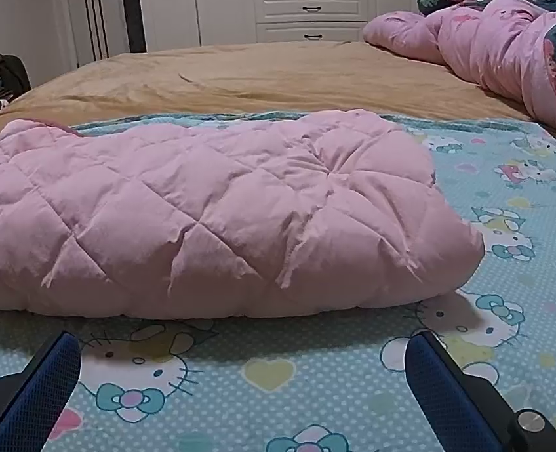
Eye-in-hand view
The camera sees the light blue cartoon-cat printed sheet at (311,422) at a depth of 9.2 in.
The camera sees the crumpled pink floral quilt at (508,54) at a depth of 31.5 in.
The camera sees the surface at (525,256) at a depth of 14.2 in.
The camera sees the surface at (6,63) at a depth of 73.7 in.
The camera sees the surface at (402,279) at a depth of 10.8 in.
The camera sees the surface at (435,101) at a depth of 33.9 in.
